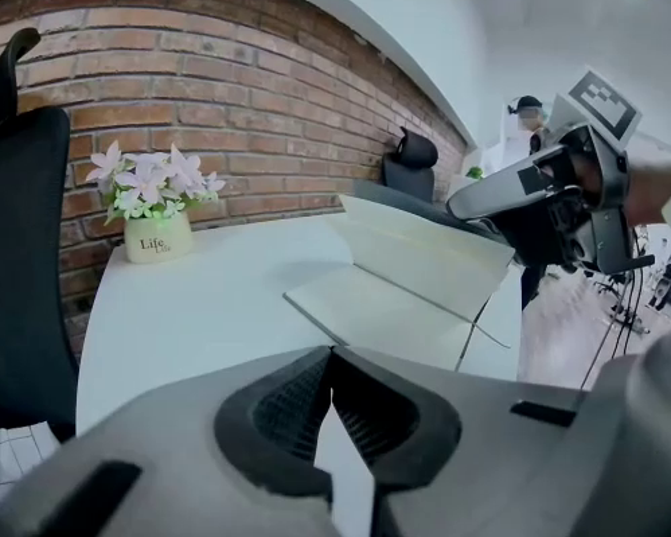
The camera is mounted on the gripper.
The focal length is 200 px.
(1) If I'm looking through this camera, how far away is the flat page near (369,308)?
[A] 26.1 cm
[B] 56.7 cm
Solution: A
(2) If I'm looking through this camera, how far away is the surface at (430,117)?
[A] 109.2 cm
[B] 53.7 cm
Solution: A
(3) If I'm looking through this camera, how far away is the surface at (389,284)?
[A] 51.0 cm
[B] 31.8 cm
Solution: B
(4) If I'm looking through this camera, how far away is the surface at (394,380)?
[A] 3.5 cm
[B] 7.6 cm
[C] 16.3 cm
Solution: B
(5) If I'm looking through this camera, how far away is the surface at (379,148)?
[A] 56.6 cm
[B] 84.9 cm
Solution: B
(6) If I'm looking through this camera, how far away is the surface at (387,318)?
[A] 24.8 cm
[B] 49.4 cm
[C] 98.3 cm
Solution: A
